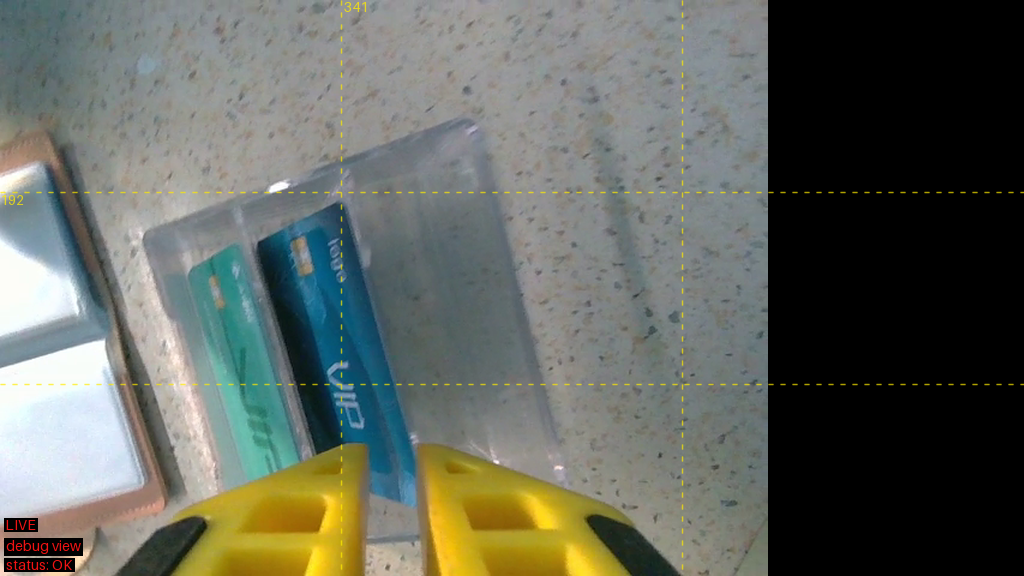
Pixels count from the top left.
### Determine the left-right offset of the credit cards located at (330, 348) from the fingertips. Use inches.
Probably 0.7 in left.

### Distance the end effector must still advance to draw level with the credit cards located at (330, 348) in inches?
The credit cards located at (330, 348) are 1.8 in ahead.

